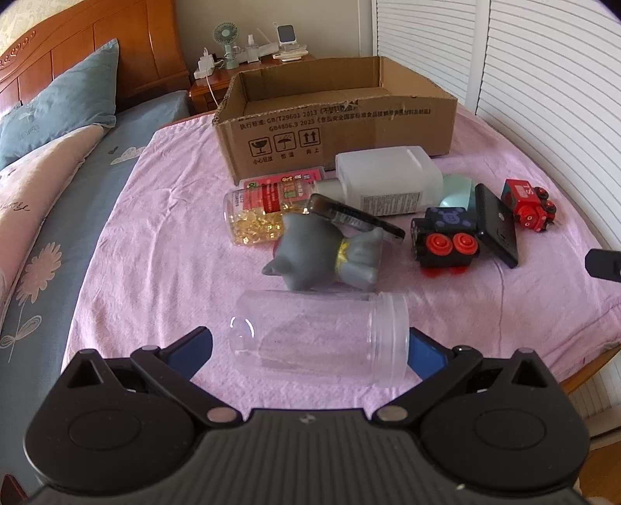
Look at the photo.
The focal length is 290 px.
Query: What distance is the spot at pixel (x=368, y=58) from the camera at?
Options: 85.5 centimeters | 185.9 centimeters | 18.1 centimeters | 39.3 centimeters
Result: 39.3 centimeters
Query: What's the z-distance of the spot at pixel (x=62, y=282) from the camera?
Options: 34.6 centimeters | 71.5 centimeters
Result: 34.6 centimeters
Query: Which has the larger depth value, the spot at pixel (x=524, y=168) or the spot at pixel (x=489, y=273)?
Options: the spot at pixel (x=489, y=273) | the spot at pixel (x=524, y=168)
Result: the spot at pixel (x=524, y=168)
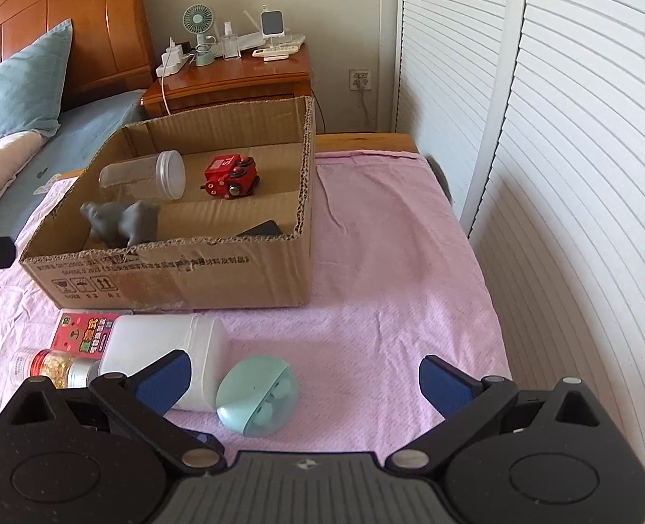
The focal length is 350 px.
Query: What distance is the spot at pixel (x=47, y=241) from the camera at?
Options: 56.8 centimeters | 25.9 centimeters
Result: 25.9 centimeters
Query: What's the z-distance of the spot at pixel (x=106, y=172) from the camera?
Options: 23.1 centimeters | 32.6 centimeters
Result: 32.6 centimeters
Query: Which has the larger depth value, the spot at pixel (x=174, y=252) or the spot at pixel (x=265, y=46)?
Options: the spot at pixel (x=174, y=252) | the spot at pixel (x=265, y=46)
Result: the spot at pixel (x=265, y=46)
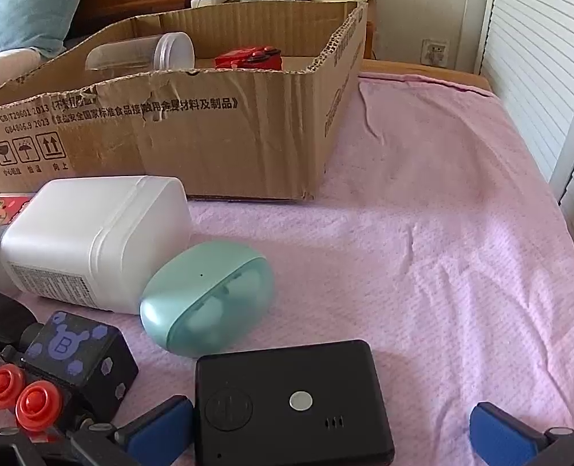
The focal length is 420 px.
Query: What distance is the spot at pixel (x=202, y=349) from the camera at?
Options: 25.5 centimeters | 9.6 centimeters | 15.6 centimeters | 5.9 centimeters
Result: 15.6 centimeters
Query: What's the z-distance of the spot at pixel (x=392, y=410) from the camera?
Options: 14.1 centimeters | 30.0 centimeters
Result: 14.1 centimeters
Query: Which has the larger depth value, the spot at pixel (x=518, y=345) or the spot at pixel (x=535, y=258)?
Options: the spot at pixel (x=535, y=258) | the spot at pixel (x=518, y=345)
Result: the spot at pixel (x=535, y=258)
